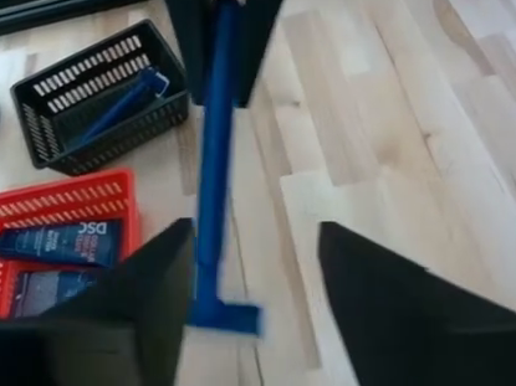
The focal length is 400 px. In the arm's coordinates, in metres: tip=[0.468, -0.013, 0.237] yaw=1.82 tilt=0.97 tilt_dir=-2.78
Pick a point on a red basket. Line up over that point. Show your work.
Red basket: at (44, 264)
Spot straight below the gripper: (287, 365)
Offset right in the image ≈ -0.201 m
Offset up in the image ≈ 0.082 m
Image right, in the arm's axes = (cos(yaw), sin(yaw)) = (cos(1.82), sin(1.82)) = (-0.247, 0.969)
Image up, in the arm's axes = (-sin(yaw), cos(yaw)) = (-0.969, -0.247)
Move = offset right × image right + offset up × image up = -0.201 × (-0.247, 0.969) + 0.082 × (-0.969, -0.247) = (-0.030, -0.215) m
Target = tip + move = (0.468, -0.013) + (-0.030, -0.215) = (0.438, -0.228) m
Length of the move = √((-0.030)² + (-0.215)²) = 0.217 m
Lined up already (within 0.02 m)? 0.217 ≥ 0.02, so no
